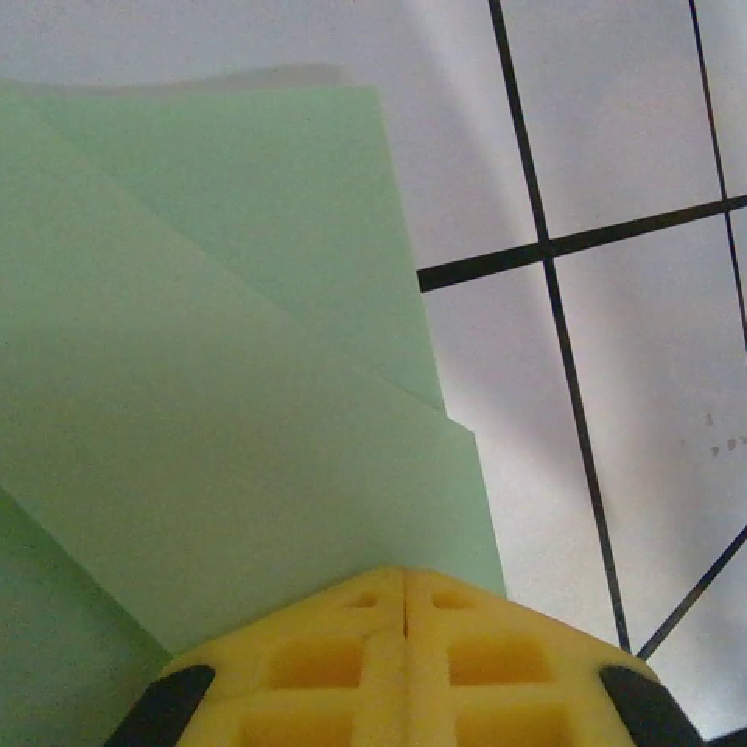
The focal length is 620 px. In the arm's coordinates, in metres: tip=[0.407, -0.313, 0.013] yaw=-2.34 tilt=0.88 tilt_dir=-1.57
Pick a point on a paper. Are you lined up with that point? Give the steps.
Paper: at (212, 459)
Going straight down, the gripper lands at: (376, 595)
Error right in the image ≈ -0.030 m
Error up in the image ≈ 0.022 m
Image right, in the arm's axes = (cos(yaw), sin(yaw)) = (cos(-2.34), sin(-2.34)) = (-0.696, -0.718)
Image up, in the arm's axes = (-sin(yaw), cos(yaw)) = (0.718, -0.696)
Move = error right · image right + error up · image up = -0.030 · (-0.696, -0.718) + 0.022 · (0.718, -0.696) = (0.037, 0.006) m
New position = tip + move = (0.407, -0.313) + (0.037, 0.006) = (0.444, -0.307) m
Distance to move = √(0.037² + 0.006²) = 0.037 m
Lined up (within 0.02 m)? 0.037 ≥ 0.02, so no
